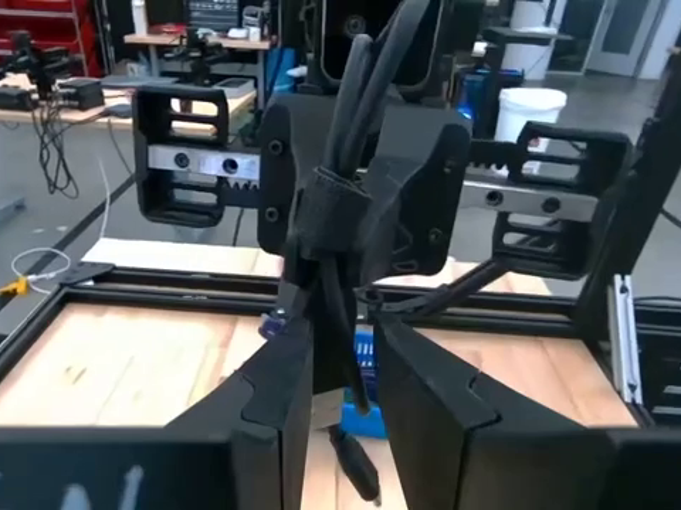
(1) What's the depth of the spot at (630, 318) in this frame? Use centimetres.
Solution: 58.9
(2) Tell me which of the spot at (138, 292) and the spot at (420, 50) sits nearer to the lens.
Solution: spot at (420, 50)
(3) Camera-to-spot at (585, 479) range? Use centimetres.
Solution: 3.9
